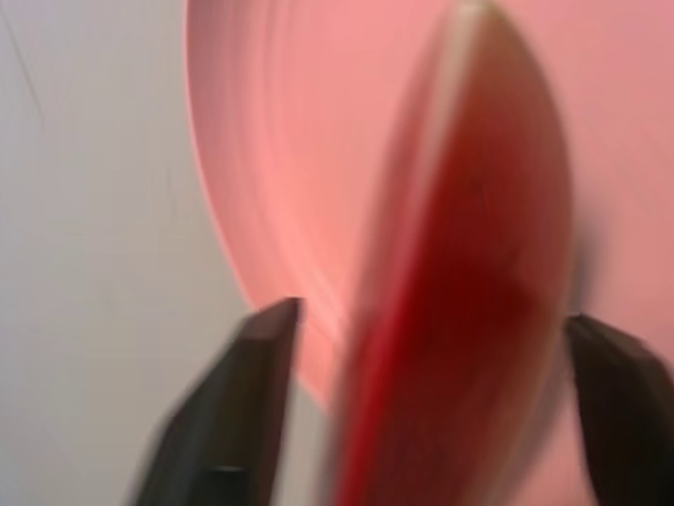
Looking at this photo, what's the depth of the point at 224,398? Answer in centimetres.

9 cm.

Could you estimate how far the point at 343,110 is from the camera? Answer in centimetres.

19 cm.

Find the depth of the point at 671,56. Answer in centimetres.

12 cm.

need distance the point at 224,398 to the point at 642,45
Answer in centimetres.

11 cm.

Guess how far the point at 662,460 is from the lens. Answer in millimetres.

82 mm.

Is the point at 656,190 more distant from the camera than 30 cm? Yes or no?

No.

